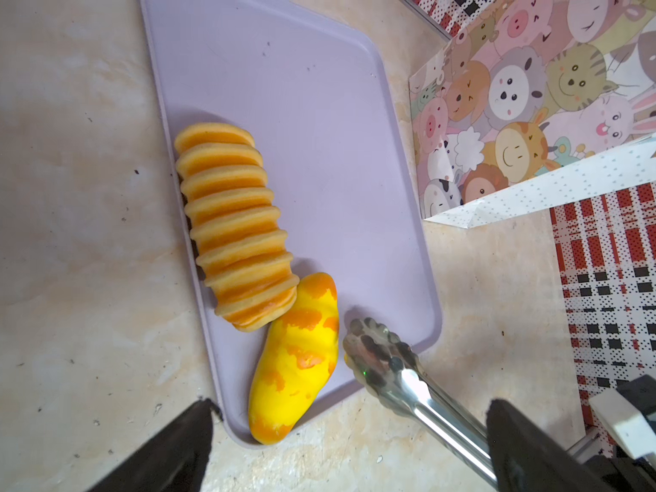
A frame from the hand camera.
Question: What would it take, sideways and vertically, for the arm to point at the ribbed loaf? Answer in a sentence.
Answer: I'd say 7.8 cm to the left and 1.2 cm up.

Question: Is the lavender tray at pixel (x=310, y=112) on the gripper's right or left side? Tell me briefly.
Answer: left

Question: gripper has to go left to reach the yellow bun? Yes or no?
Answer: yes

Question: Advance the TCP 30 cm along its approach direction: would it remain short of the ribbed loaf? Yes or no?
Answer: no

